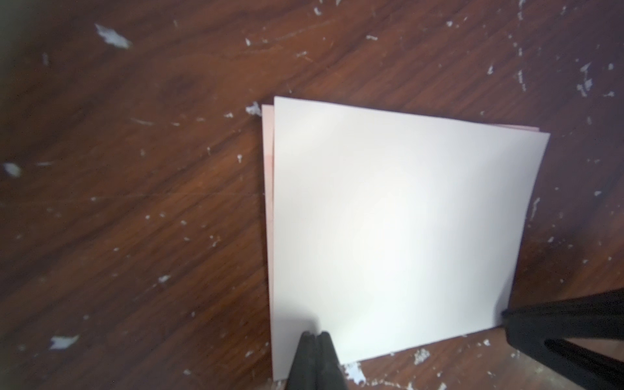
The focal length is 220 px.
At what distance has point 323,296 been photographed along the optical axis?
9.1 cm

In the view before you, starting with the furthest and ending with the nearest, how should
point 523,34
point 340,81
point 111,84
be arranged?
point 523,34
point 340,81
point 111,84

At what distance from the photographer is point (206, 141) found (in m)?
0.08

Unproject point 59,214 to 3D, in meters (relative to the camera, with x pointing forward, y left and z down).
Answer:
(0.067, 0.078, 0.004)

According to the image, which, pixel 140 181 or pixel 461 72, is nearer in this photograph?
pixel 140 181

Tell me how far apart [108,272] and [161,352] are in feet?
0.11

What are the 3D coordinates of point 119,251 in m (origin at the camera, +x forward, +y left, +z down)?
(0.073, 0.064, 0.016)

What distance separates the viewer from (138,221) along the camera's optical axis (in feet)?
0.24

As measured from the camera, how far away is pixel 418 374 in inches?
4.50

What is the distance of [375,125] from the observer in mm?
90

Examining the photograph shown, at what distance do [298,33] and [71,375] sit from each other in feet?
0.45

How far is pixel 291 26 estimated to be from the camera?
80mm

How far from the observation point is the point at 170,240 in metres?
0.08

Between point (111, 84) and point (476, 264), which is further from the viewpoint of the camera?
point (476, 264)

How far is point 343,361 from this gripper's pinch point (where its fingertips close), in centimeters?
2.2

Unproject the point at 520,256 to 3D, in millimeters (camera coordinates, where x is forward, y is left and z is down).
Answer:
(128, -123, 30)

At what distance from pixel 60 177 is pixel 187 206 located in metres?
0.04

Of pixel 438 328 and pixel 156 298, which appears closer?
pixel 156 298

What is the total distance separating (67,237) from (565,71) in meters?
0.24

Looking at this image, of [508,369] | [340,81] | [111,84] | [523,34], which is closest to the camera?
[111,84]

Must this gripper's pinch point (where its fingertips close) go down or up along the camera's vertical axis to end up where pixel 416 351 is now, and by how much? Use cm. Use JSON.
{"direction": "down", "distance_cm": 2.1}

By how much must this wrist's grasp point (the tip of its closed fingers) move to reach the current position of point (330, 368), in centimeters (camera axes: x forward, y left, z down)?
(-2.6, -0.6, -0.1)

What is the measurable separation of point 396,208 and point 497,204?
0.06 meters

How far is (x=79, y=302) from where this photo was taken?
71 mm

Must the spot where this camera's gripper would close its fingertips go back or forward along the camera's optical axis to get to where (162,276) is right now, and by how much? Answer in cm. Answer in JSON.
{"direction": "back", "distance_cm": 1.8}

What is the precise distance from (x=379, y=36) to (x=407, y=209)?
0.228 ft

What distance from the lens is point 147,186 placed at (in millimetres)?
73
